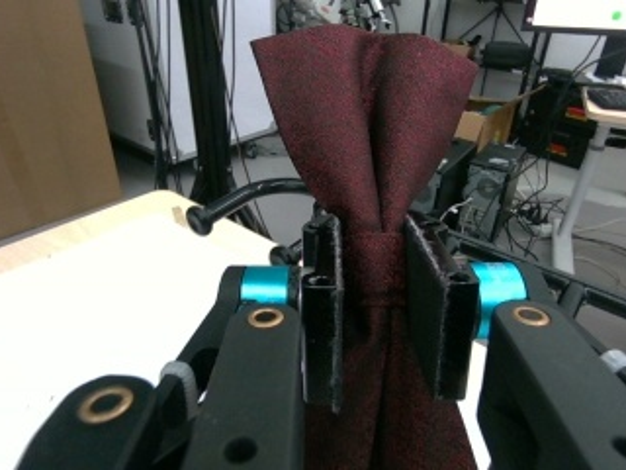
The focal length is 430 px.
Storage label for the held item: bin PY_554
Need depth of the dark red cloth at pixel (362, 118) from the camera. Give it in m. About 0.10 m
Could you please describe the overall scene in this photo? A black gripper with teal parts is pinching a piece of dark red fabric between its two jaws. Behind it is a pale tabletop with a wooden edge. The background is a cluttered workspace with cables, cardboard and assorted equipment.
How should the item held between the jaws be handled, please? Please hold it gently at its gathered middle and lay it down smoothly so that it doesn't crease or snag.
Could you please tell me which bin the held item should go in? The held item should go in bin PY_554.
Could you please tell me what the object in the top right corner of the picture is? A monitor or display screen.
